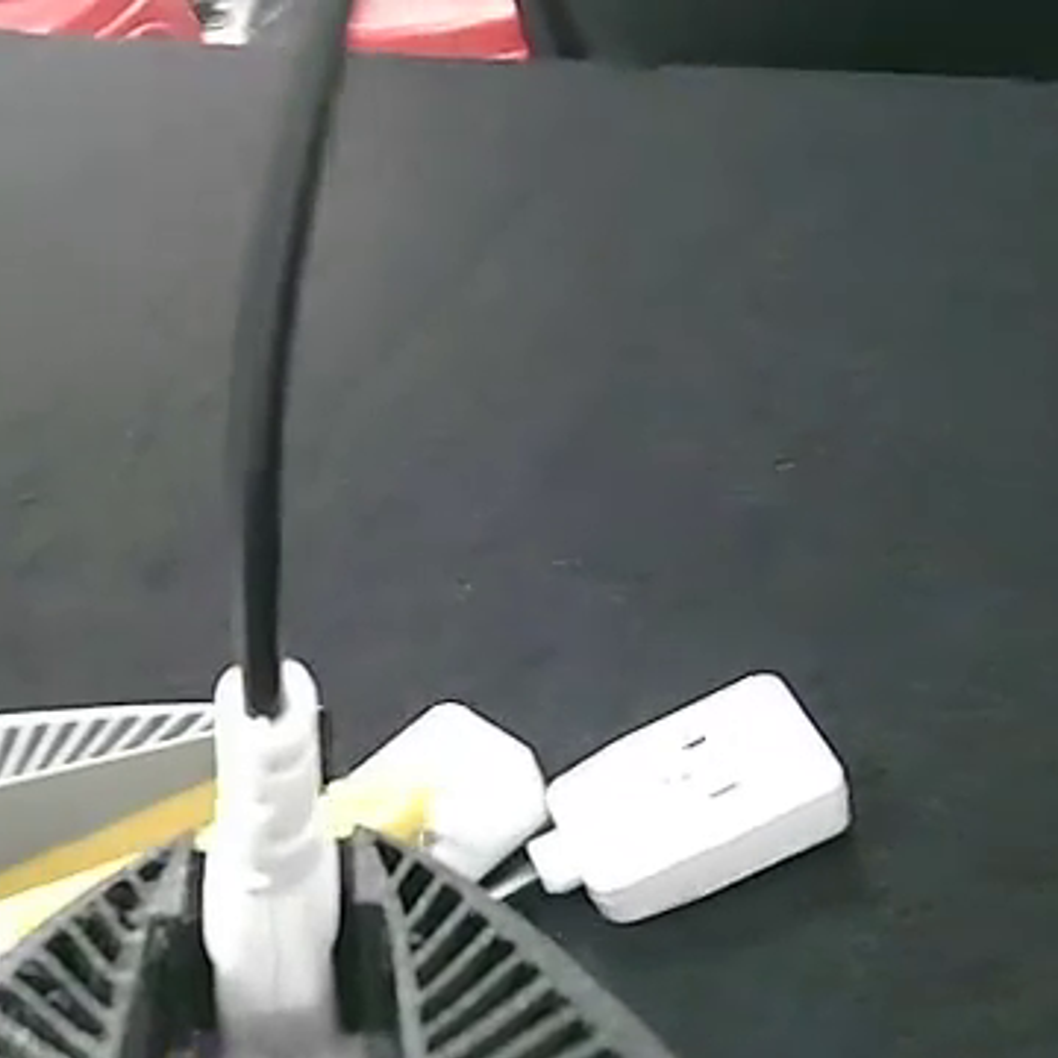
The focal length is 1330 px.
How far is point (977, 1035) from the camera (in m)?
0.22
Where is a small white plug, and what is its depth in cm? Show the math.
Pixel: (724, 786)
Endpoints: (541, 875), (825, 740)
Apparent size = sqrt((825 - 541)**2 + (875 - 740)**2) = 314 px
True size ~ 5.8 cm
Depth = focal length * true size / apparent size = 1330 * 5.8 / 314 = 24.6 cm
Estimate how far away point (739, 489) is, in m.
0.32
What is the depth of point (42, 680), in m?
0.36
